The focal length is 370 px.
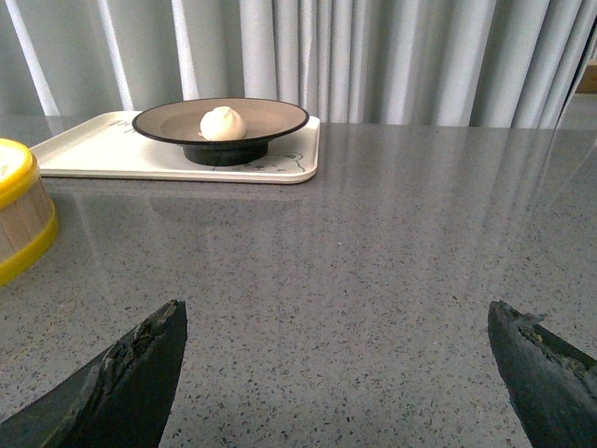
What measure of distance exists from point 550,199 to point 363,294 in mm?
283

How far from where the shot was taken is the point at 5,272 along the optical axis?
265mm

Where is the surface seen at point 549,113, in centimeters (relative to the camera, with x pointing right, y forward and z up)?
(43.7, 64.0, 20.0)

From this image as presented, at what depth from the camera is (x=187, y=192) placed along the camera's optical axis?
40.6 cm

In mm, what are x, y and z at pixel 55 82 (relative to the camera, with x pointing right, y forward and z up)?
(-442, 668, 265)

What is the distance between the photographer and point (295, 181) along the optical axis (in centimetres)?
42.3

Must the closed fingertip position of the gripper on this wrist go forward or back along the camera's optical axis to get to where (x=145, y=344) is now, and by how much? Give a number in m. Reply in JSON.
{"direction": "back", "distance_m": 0.022}

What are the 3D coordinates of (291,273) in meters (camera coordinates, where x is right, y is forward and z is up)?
(-0.006, 0.282, -0.034)

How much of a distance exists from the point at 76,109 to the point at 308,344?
713 mm

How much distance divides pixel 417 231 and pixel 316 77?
393 millimetres

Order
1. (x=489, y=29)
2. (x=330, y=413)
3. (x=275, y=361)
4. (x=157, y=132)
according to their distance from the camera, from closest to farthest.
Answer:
(x=330, y=413), (x=275, y=361), (x=157, y=132), (x=489, y=29)

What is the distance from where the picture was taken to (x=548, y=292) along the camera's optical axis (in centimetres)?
26.6

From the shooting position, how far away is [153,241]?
321 millimetres

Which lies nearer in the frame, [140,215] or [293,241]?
[293,241]

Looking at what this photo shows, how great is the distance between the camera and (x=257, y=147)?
47.5cm

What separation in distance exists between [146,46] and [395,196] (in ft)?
1.714

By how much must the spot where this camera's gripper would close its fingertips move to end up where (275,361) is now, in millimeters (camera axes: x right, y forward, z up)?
(-21, 109, -53)

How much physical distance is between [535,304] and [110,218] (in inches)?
14.29

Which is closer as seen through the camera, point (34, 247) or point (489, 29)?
point (34, 247)

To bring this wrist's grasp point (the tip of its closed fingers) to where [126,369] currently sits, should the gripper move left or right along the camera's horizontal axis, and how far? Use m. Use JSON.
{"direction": "left", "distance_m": 0.041}

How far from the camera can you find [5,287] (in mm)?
263

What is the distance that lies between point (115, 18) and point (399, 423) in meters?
0.699

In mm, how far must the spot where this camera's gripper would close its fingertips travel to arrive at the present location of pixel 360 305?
157

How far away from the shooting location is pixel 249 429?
17.4 centimetres

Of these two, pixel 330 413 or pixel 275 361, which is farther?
pixel 275 361

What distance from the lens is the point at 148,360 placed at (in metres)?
0.078

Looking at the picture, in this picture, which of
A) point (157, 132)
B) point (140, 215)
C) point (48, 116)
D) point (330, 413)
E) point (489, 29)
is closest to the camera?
point (330, 413)
